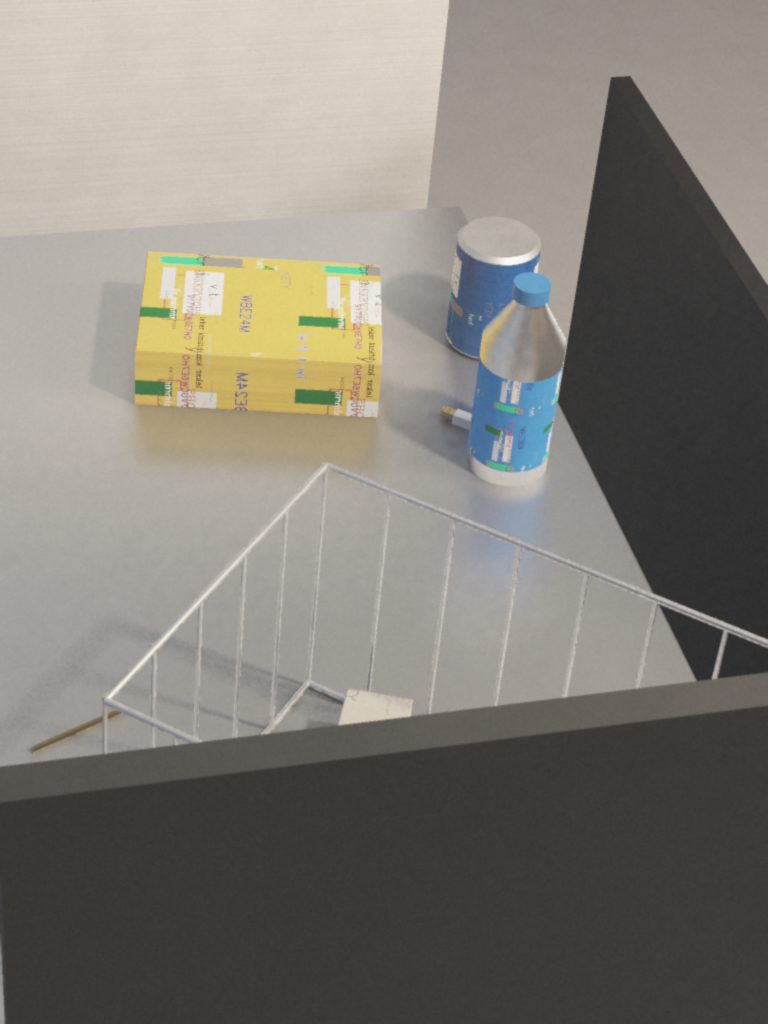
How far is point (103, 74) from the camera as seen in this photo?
2.132 metres

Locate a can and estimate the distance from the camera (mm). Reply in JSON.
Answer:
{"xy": [486, 276], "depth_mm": 1909}

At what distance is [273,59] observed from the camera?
7.111 feet

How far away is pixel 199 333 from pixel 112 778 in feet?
3.245

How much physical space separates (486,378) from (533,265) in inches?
7.05

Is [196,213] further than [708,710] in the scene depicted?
Yes

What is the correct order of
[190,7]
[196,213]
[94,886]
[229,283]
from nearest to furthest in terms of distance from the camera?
[94,886] → [229,283] → [190,7] → [196,213]

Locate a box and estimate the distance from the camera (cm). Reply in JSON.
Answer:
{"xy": [259, 335], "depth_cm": 187.2}

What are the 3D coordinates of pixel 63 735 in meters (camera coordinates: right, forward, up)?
(-0.229, 1.571, -0.160)

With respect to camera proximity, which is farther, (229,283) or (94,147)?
(94,147)

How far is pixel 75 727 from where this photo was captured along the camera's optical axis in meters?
1.578

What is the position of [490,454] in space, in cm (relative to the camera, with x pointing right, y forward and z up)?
(8.8, 182.0, 4.8)

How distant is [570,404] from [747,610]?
47.3cm

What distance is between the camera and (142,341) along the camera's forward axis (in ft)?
6.077

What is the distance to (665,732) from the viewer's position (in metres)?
0.975

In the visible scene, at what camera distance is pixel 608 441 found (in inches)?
87.90

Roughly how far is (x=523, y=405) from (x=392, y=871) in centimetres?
83.6

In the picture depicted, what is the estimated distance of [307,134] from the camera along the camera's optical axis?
87.89 inches

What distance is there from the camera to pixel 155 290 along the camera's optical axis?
191.1 cm
